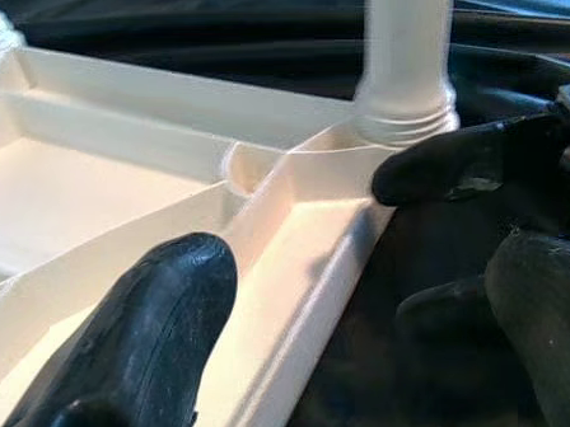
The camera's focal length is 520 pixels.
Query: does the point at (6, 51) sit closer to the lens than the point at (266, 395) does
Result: no
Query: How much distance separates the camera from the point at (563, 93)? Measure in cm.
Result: Somewhere near 18.2 cm.
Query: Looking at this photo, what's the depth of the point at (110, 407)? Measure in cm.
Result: Approximately 5.9 cm.
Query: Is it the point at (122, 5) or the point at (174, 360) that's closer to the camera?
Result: I'd say the point at (174, 360).
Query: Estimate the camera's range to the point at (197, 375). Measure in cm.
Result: Roughly 8.3 cm.
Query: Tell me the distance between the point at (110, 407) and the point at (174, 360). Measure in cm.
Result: It comes to 1.3 cm.
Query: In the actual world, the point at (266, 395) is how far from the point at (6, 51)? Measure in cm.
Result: Roughly 31.1 cm in a straight line.
